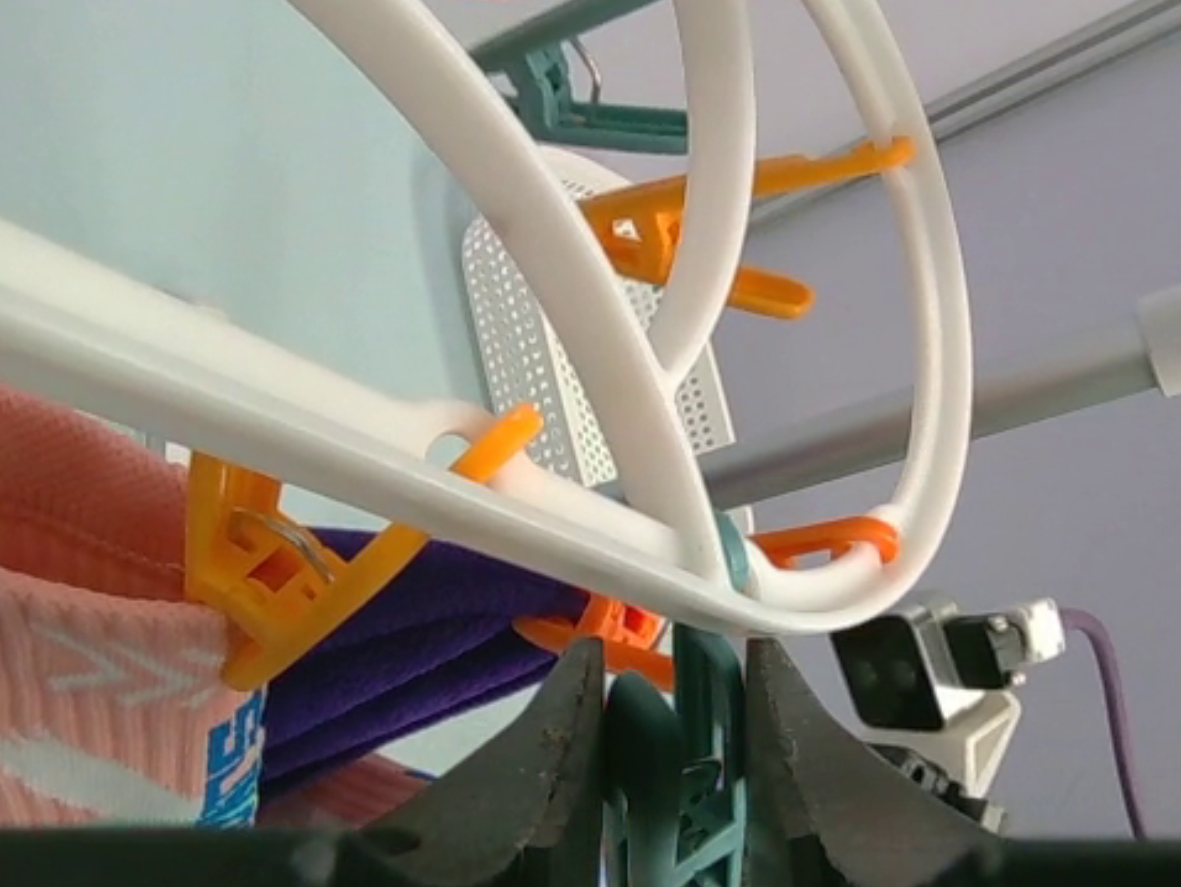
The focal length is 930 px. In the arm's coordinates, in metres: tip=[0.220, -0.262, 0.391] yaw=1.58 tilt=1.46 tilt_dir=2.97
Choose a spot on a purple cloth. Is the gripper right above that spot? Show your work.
Purple cloth: pixel (431, 651)
Going straight down, the gripper lands at: (670, 661)
Gap right in the picture ≈ -0.005 m
Gap up in the picture ≈ 0.012 m
Picture right, in the arm's axes = (cos(yaw), sin(yaw)) = (cos(1.58), sin(1.58)) = (-0.009, 1.000)
Picture up, in the arm's axes = (-sin(yaw), cos(yaw)) = (-1.000, -0.009)
Move = gap right × picture right + gap up × picture up = -0.005 × (-0.009, 1.000) + 0.012 × (-1.000, -0.009) = (-0.012, -0.005) m
New position = tip + move = (0.220, -0.262) + (-0.012, -0.005) = (0.208, -0.267) m
Distance to move = √((-0.012)² + (-0.005)²) = 0.013 m
Lined up (within 0.02 m)? 0.013 < 0.02, so yes
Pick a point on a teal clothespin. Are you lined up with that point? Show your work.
Teal clothespin: pixel (673, 757)
Going straight down, the gripper lands at: (670, 661)
Gap right in the picture ≈ -0.017 m
Gap up in the picture ≈ -0.021 m
Picture right, in the arm's axes = (cos(yaw), sin(yaw)) = (cos(1.58), sin(1.58)) = (-0.009, 1.000)
Picture up, in the arm's axes = (-sin(yaw), cos(yaw)) = (-1.000, -0.009)
Move = gap right × picture right + gap up × picture up = -0.017 × (-0.009, 1.000) + (-0.021) × (-1.000, -0.009) = (0.021, -0.017) m
New position = tip + move = (0.220, -0.262) + (0.021, -0.017) = (0.241, -0.279) m
Distance to move = √(0.021² + (-0.017)²) = 0.027 m
Lined up (within 0.02 m)? 0.027 ≥ 0.02, so no
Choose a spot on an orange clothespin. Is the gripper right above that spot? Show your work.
Orange clothespin: pixel (282, 591)
Going straight down, the gripper lands at: (670, 661)
Gap right in the picture ≈ -0.052 m
Gap up in the picture ≈ 0.000 m
Picture right, in the arm's axes = (cos(yaw), sin(yaw)) = (cos(1.58), sin(1.58)) = (-0.009, 1.000)
Picture up, in the arm's axes = (-sin(yaw), cos(yaw)) = (-1.000, -0.009)
Move = gap right × picture right + gap up × picture up = -0.052 × (-0.009, 1.000) + 0.000 × (-1.000, -0.009) = (0.000, -0.052) m
New position = tip + move = (0.220, -0.262) + (0.000, -0.052) = (0.220, -0.314) m
Distance to move = √(0.000² + (-0.052)²) = 0.052 m
Lined up (within 0.02 m)? 0.052 ≥ 0.02, so no
